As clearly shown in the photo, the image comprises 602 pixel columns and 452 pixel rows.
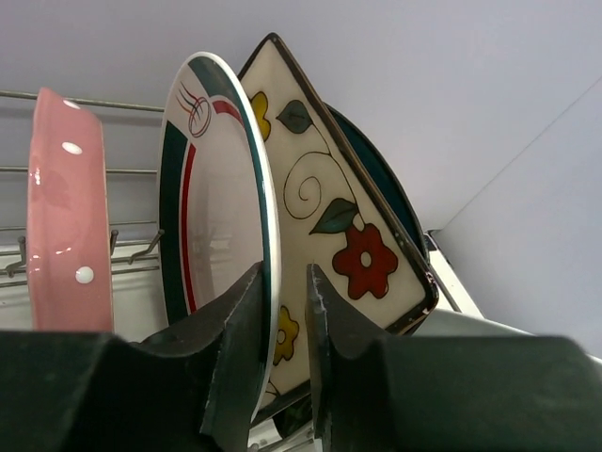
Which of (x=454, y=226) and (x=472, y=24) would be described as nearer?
(x=472, y=24)

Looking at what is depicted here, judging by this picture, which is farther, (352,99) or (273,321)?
(352,99)

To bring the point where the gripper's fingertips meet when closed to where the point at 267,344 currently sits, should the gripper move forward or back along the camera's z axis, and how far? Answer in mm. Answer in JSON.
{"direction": "back", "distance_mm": 23}

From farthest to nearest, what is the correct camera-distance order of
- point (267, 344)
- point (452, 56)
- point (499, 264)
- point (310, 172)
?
1. point (499, 264)
2. point (452, 56)
3. point (310, 172)
4. point (267, 344)

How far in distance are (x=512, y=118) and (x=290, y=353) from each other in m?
0.434

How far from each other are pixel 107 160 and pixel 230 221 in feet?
0.601

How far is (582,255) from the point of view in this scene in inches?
19.22

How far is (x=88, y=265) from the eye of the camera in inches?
5.24

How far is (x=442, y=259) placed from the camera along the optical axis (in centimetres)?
60.9

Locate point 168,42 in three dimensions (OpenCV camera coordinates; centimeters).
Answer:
(-9.0, -12.8, 24.8)

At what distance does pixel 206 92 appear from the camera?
18.5 cm

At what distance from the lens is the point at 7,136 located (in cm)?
25.9

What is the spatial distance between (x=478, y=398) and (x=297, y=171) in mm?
203

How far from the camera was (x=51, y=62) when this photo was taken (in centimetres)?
23.2

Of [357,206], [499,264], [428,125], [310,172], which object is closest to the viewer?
[357,206]

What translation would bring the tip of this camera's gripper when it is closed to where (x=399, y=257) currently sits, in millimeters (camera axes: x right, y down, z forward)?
(51, -5, 18)

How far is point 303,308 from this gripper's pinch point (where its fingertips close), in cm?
7.4

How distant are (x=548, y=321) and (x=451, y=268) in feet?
0.532

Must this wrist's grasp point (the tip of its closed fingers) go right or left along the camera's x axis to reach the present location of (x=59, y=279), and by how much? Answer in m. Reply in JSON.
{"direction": "left", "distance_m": 0.077}

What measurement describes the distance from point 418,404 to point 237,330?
0.059 m

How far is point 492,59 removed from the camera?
37.6 centimetres

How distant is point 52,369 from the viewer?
0.032m

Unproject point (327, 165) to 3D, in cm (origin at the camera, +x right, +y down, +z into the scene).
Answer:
(1.5, -3.7, 20.5)

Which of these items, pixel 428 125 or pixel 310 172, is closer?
pixel 310 172

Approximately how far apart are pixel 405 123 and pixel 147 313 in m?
0.330

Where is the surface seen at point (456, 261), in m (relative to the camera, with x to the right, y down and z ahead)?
(0.272, 0.052, 0.643)

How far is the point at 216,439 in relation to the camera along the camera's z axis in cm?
6.8
